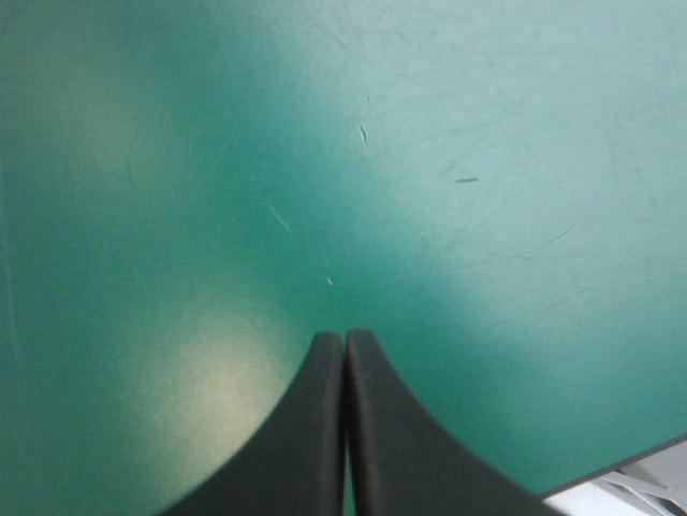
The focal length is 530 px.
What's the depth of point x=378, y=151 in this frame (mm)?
Close to 242 mm.

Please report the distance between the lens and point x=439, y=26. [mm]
The depth is 241 mm.

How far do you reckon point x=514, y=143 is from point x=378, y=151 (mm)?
It comes to 59 mm.

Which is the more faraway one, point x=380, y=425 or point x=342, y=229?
It's point x=342, y=229.

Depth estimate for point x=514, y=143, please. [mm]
Around 232 mm.

